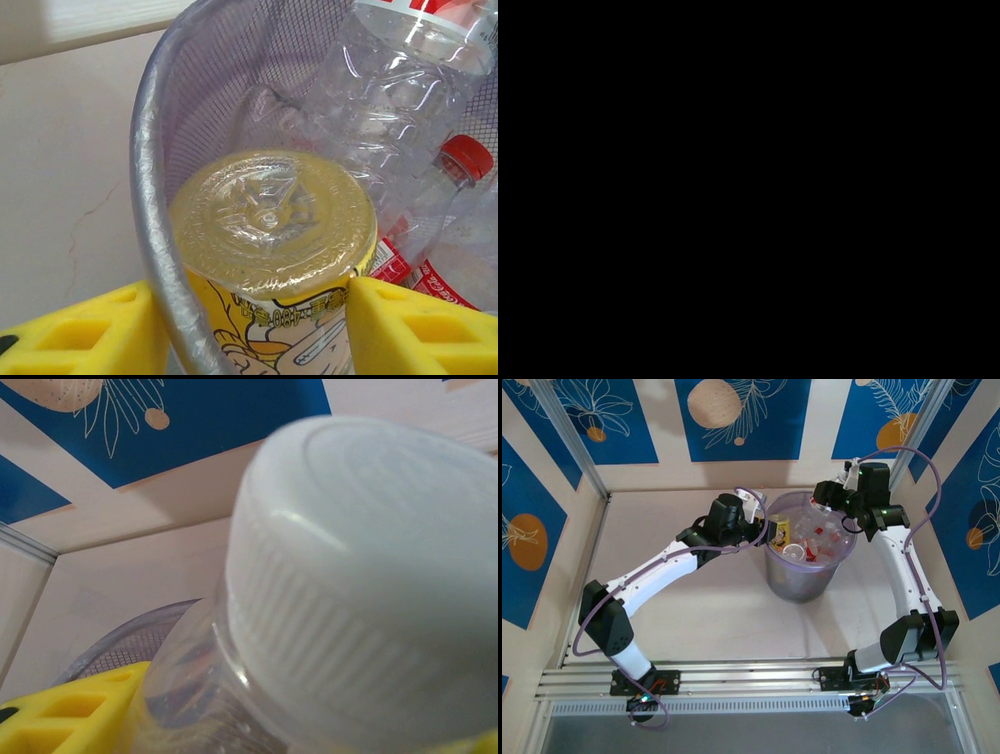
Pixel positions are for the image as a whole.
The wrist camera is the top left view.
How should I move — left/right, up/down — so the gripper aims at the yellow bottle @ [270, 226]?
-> right by 0.3 cm, then up by 1.2 cm
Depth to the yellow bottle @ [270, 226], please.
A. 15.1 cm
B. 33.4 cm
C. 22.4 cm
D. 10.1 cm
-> D
